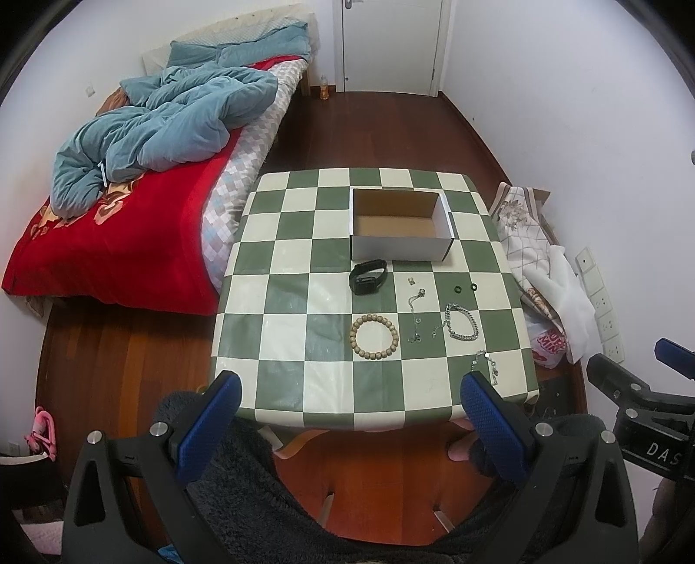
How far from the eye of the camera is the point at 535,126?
32.84 inches

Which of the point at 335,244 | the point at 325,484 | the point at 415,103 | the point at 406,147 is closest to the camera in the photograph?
the point at 335,244

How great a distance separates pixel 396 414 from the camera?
1.189ft

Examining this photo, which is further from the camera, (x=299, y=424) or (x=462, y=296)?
(x=462, y=296)

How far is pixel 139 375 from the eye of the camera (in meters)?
0.779

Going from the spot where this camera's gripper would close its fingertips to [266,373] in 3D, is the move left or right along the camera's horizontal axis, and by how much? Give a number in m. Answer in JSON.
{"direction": "left", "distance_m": 0.130}

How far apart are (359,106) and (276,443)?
2.189 metres

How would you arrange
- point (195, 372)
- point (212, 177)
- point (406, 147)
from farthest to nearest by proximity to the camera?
point (406, 147) > point (195, 372) > point (212, 177)

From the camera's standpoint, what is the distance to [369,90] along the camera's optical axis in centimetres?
188.3

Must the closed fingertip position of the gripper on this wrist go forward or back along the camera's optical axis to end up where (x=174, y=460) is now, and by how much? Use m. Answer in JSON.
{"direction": "back", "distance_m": 0.075}

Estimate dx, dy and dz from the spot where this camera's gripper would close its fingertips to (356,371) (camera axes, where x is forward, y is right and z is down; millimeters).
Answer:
(264, 11, 83)

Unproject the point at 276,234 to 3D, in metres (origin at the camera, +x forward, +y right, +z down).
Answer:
(0.520, -0.148, -0.122)

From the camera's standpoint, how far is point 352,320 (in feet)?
1.423

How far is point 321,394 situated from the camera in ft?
1.237

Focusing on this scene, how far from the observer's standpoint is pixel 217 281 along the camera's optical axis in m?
0.591

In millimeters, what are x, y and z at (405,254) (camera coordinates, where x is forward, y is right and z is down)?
(469, 101, -73)

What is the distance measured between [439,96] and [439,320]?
8.095 feet

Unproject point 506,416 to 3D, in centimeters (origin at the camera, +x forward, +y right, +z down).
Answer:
(7.3, 5.4, 4.2)

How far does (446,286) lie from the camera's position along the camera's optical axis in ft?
1.517

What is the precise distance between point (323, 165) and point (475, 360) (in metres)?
1.277

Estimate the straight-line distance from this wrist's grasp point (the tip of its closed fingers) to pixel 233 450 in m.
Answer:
0.274

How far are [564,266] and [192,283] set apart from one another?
1101mm

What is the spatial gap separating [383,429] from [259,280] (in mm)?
336

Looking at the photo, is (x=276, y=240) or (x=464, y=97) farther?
(x=464, y=97)

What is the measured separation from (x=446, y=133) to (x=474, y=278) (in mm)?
1587

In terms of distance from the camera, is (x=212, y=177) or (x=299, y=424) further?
(x=212, y=177)

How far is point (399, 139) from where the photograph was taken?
1.463m
